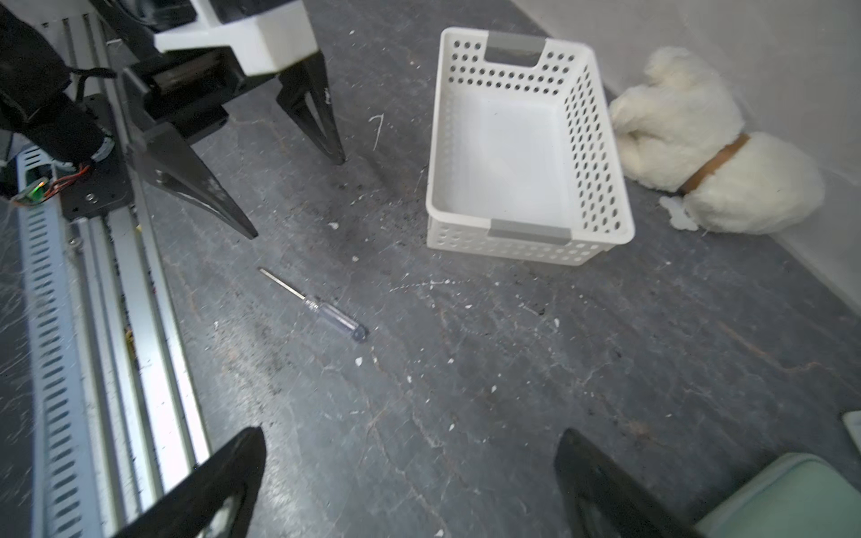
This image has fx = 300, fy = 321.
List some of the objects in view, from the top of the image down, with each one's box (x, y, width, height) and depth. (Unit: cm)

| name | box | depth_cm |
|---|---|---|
| white plastic basket | [426, 28, 209, 237] | 43.1 |
| white plush toy | [610, 48, 214, 186] | 35.5 |
| clear handle screwdriver | [258, 267, 111, 76] | 33.0 |

